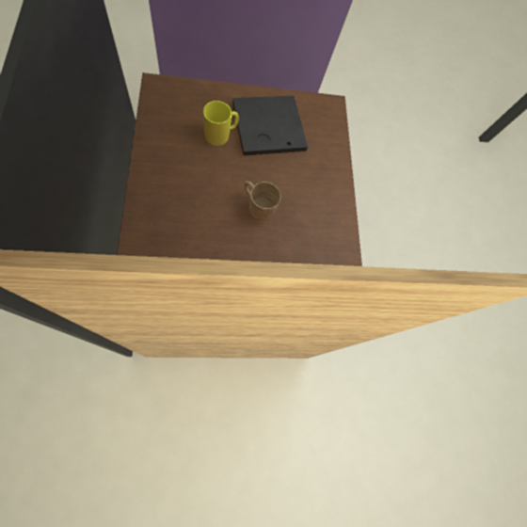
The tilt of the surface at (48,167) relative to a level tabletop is 90°.
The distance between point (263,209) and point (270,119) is 38.2 centimeters.
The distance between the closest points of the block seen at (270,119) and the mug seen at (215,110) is 1.3 centimeters.
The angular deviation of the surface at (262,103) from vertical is 90°.
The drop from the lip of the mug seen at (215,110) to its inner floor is 10.3 centimeters.
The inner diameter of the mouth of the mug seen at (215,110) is 8.0 centimeters.
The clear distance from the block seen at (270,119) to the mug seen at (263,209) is 13.5 centimeters.
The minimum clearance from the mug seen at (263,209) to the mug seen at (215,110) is 18.2 centimeters.
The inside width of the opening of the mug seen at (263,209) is 8.6 centimeters.
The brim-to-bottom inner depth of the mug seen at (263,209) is 8.1 centimeters.
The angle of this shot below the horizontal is 69°.
